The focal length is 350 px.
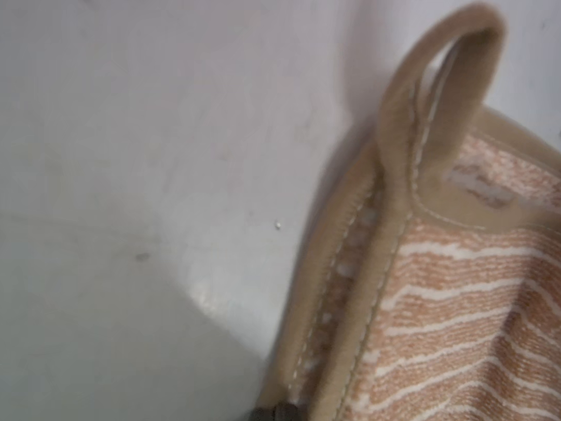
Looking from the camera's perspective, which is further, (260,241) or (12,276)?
(260,241)

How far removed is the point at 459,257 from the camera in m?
0.103

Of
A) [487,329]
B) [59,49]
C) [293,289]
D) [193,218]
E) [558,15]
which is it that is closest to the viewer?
[59,49]

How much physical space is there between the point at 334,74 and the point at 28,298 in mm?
61

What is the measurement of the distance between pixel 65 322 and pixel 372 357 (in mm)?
73

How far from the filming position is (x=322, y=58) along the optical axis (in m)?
0.063

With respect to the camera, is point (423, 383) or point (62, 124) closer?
point (62, 124)

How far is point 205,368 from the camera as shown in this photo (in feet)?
0.252

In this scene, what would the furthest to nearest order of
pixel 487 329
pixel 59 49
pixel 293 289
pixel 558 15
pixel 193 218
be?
1. pixel 487 329
2. pixel 558 15
3. pixel 293 289
4. pixel 193 218
5. pixel 59 49

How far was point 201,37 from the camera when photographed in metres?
0.049

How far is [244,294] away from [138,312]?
0.023 metres

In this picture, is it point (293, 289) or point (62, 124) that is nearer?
point (62, 124)

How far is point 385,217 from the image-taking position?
0.081 m

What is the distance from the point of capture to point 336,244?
80mm

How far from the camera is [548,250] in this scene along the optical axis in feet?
0.411

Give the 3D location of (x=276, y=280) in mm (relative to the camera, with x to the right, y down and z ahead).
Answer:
(-1, 15, 80)

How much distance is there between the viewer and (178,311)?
0.217ft

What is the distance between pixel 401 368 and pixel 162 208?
8.5cm

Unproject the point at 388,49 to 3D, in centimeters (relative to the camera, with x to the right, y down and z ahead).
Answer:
(2.1, -3.0, 7.1)

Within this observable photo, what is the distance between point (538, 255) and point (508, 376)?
0.152 feet

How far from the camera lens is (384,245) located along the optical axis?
0.082 m

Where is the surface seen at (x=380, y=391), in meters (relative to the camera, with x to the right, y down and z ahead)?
(0.027, 0.048, 0.100)
